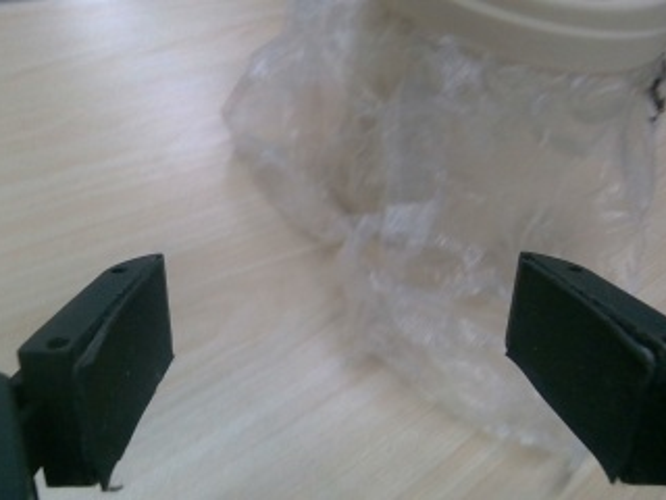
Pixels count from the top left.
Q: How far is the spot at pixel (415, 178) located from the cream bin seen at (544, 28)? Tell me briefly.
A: Straight line: 70 mm.
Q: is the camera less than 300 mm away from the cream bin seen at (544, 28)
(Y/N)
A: Y
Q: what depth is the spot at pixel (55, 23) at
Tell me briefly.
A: Close to 341 mm.
